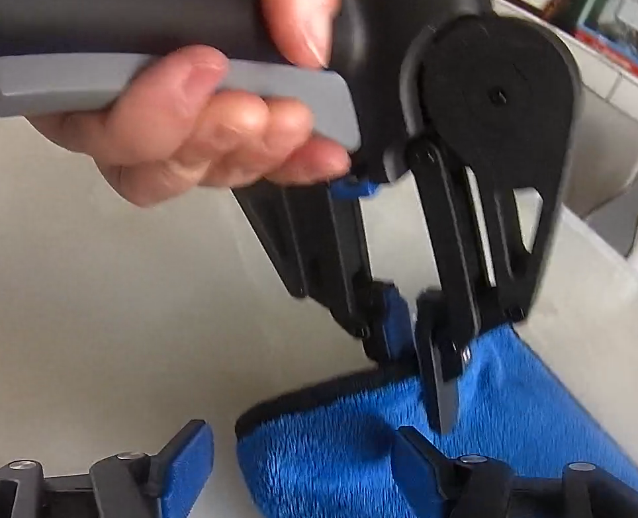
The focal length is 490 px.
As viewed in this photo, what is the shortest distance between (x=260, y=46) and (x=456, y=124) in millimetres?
52

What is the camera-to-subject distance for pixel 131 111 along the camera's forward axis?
0.255ft

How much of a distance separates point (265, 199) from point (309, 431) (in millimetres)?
74

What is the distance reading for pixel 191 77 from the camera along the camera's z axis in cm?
7.9

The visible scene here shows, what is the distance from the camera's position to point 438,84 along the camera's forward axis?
113mm

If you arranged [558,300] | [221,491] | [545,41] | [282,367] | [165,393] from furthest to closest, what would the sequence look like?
1. [558,300]
2. [282,367]
3. [165,393]
4. [221,491]
5. [545,41]

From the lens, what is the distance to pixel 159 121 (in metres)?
0.080

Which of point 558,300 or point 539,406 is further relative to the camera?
point 558,300

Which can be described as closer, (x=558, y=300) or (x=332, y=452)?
(x=332, y=452)

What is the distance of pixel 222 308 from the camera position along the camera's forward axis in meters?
0.204

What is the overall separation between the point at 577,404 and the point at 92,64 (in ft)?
0.812

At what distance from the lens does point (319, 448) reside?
0.143 meters

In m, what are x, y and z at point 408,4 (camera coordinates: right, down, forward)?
(0.021, -0.060, 0.104)

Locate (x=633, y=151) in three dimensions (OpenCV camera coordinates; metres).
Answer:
(0.631, -0.237, 0.842)

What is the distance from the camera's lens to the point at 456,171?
0.422 ft

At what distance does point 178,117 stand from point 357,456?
11.5 cm

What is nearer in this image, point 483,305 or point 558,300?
point 483,305

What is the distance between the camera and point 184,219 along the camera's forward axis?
9.62 inches

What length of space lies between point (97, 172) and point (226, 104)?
0.197 metres

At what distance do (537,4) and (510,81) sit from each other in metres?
1.316

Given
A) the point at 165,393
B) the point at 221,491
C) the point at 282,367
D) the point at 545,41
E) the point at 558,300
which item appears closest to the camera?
the point at 545,41

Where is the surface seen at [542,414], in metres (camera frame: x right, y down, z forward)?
(0.103, 0.068, 0.203)

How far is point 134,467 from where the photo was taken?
0.271ft
